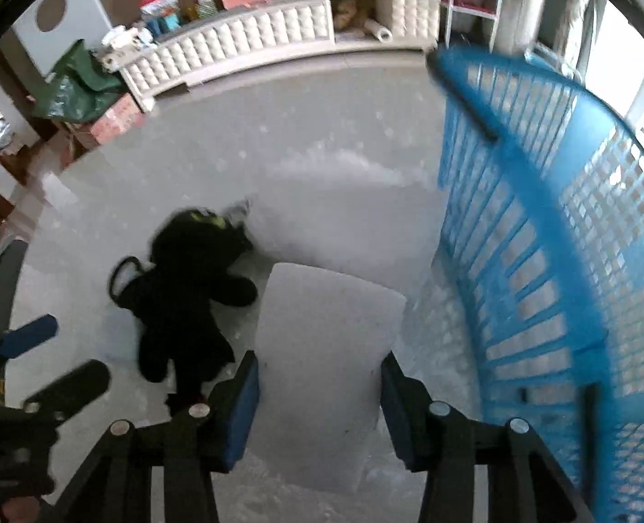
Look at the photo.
What's nearer the camera in this picture, the surface at 278,56 or the surface at 439,373?
Answer:
The surface at 439,373.
Which object, the surface at 154,90 or the surface at 113,308, has more distance to the camera?
Answer:
The surface at 154,90.
Does the camera see the surface at 225,108 at a greater distance than the surface at 84,236? Write 1 for yes and 0 for no.
Answer:
1
Estimate depth: the surface at 401,111. A rough figure will do.
Answer:
26 centimeters.
How far is the surface at 113,308 located from the surface at 84,236? A rough figure will do.
Answer:
13 centimeters.
Determine the distance from the surface at 278,56 to the surface at 225,108. A rough figure will do.
Answer:
121 centimeters.
